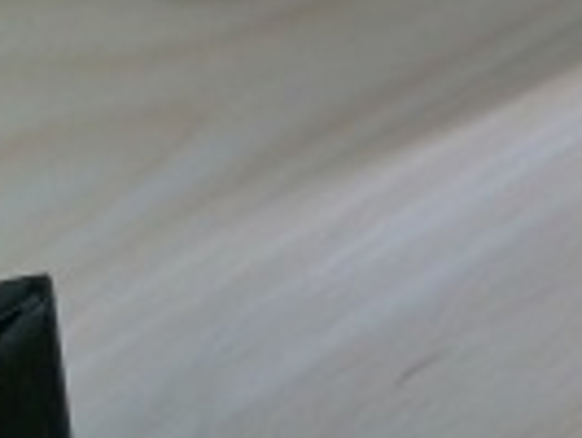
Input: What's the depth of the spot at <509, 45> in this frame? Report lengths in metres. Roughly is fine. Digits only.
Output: 0.17
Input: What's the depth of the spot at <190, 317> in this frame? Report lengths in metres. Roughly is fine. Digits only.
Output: 0.15
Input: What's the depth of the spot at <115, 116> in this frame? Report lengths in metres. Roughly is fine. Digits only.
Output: 0.17
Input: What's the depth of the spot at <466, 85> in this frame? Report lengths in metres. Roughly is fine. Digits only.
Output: 0.17
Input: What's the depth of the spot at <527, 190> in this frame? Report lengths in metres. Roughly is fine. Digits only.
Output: 0.15
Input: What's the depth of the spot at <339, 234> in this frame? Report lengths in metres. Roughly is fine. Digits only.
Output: 0.15
